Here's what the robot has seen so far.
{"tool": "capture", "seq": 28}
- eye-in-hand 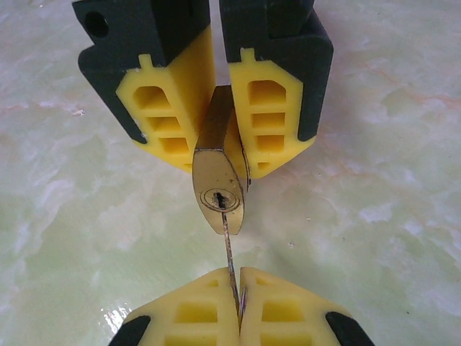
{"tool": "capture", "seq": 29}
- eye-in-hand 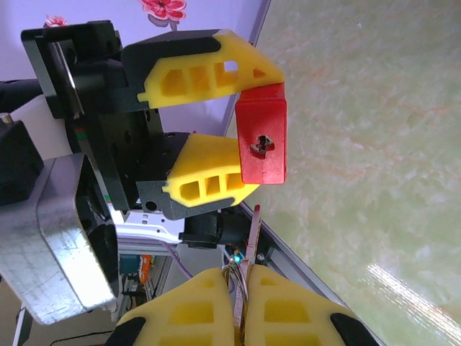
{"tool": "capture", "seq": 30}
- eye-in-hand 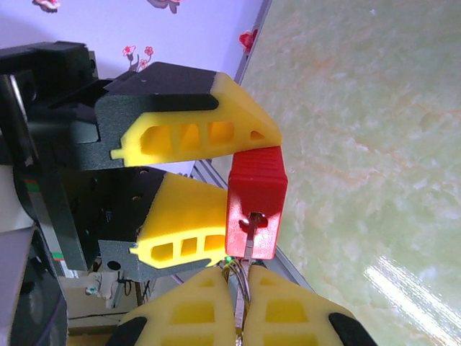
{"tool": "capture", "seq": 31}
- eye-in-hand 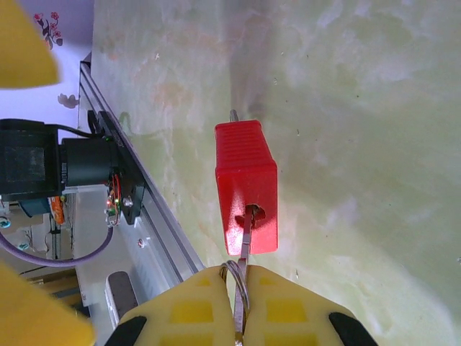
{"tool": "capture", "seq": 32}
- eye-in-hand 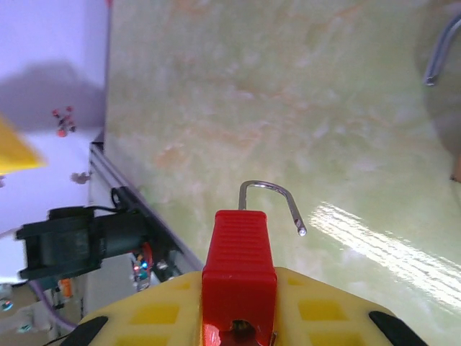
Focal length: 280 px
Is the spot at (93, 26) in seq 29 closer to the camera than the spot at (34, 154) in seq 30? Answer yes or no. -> no
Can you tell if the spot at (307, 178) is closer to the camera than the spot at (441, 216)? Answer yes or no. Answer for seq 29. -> no
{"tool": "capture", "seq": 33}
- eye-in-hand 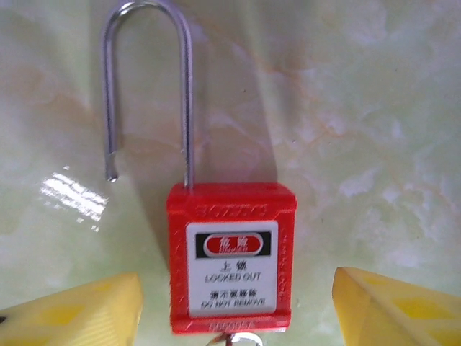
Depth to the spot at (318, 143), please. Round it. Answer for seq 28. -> 0.14 m
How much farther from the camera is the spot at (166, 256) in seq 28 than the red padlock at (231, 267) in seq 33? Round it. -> 0.04 m
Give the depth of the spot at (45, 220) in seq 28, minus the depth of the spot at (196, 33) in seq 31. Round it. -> -0.05 m
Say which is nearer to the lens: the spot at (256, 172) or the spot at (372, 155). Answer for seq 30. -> the spot at (256, 172)
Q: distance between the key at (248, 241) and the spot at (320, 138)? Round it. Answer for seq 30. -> 0.34 m
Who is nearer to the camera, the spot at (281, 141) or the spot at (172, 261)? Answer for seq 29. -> the spot at (281, 141)
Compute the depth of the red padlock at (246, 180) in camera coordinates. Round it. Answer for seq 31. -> 0.09 m
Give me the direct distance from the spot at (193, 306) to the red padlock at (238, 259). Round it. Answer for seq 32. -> 0.02 m
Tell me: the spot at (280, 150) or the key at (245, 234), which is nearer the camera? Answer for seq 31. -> the key at (245, 234)
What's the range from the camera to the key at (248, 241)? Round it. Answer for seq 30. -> 0.10 m
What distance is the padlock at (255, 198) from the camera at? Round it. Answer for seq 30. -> 0.10 m
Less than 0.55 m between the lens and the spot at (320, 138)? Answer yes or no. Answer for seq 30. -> yes
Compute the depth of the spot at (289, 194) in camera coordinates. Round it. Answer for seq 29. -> 0.49 m
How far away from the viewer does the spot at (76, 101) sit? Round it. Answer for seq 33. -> 0.09 m
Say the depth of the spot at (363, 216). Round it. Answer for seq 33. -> 0.11 m
